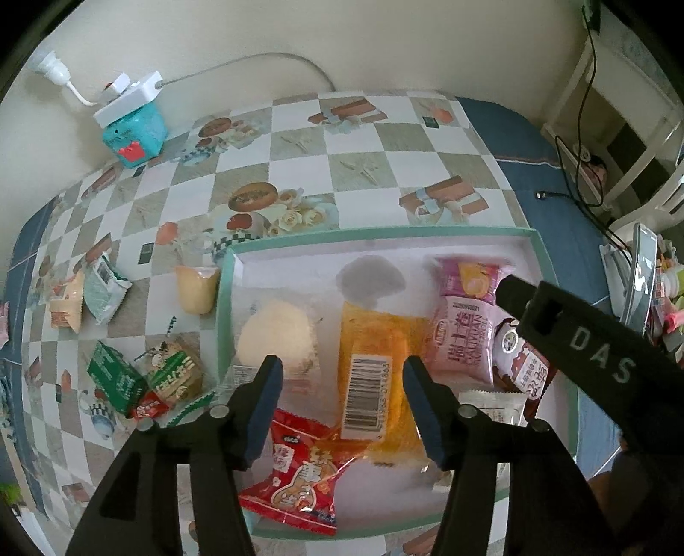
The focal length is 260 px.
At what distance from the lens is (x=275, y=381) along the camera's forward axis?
10.1cm

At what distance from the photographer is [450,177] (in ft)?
0.85

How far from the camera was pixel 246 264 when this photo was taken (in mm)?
216

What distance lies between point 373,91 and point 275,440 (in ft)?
1.43

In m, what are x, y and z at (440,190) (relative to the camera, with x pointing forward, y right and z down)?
(0.251, 0.106, -0.111)

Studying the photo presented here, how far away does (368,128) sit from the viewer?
0.936 feet

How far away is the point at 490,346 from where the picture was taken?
170mm

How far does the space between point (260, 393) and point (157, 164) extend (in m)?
0.38

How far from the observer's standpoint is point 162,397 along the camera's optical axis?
0.532ft

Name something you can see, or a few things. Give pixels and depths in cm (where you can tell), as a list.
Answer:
- white power strip [128,96]
- white round bun [276,338]: 15.8 cm
- pink packet [466,329]: 16.7 cm
- turquoise box [135,133]
- green-and-tan packet [178,377]: 17.1 cm
- orange packet [376,377]: 14.5 cm

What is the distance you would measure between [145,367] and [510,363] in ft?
0.97

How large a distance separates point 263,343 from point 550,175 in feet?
1.46

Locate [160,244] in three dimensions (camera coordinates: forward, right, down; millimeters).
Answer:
(231, -195, -53)

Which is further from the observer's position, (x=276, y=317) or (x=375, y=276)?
(x=375, y=276)

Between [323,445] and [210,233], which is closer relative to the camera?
[323,445]

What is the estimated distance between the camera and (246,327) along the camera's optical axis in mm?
174

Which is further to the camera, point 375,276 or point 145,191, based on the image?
point 145,191

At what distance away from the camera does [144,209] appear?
249mm
